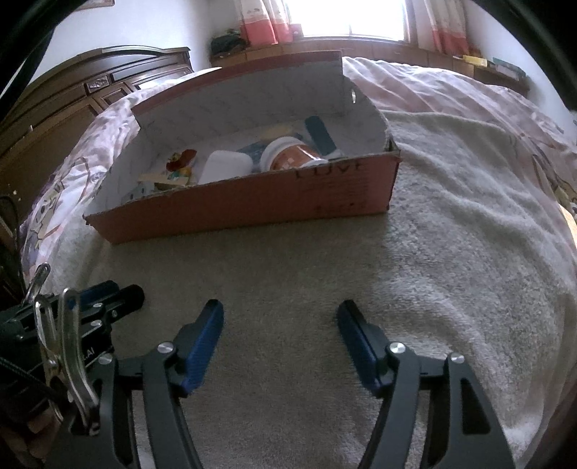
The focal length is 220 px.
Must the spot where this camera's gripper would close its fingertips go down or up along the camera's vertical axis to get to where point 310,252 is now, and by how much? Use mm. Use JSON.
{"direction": "up", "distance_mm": 33}

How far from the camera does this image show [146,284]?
0.154m

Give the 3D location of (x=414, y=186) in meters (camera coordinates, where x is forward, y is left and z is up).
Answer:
(0.156, -0.113, 0.051)

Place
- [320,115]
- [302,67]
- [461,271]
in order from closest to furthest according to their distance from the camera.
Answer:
[461,271] → [302,67] → [320,115]

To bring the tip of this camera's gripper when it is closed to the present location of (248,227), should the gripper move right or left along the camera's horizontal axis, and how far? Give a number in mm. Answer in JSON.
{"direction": "left", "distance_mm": 24}

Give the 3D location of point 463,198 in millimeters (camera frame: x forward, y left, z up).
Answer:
(139, -160, 42)

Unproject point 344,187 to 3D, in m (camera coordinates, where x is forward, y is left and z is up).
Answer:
(0.128, -0.040, 0.036)

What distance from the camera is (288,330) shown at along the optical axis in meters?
0.118

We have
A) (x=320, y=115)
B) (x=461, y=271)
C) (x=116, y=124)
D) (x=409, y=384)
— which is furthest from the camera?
(x=116, y=124)

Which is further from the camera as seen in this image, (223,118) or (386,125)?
(223,118)

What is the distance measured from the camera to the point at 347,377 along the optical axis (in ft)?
0.321

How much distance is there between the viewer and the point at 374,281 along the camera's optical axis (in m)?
0.123

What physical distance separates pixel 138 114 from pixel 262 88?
17.2 cm

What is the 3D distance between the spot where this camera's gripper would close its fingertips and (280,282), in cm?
1.6

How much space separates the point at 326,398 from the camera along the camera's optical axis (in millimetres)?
94

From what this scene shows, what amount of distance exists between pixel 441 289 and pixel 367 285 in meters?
0.051

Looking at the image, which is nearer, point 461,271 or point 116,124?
point 461,271

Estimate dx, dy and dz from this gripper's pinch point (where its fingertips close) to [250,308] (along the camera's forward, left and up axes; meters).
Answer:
(0.000, 0.018, -0.001)

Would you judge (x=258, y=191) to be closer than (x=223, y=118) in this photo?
Yes

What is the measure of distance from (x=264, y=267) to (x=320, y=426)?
0.340 feet

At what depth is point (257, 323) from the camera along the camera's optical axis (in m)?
0.124

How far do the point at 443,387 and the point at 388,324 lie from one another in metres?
0.058

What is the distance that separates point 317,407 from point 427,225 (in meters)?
0.139

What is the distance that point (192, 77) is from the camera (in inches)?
29.96

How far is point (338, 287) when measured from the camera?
12.6 centimetres

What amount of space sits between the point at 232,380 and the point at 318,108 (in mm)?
279

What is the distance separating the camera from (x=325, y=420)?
87mm
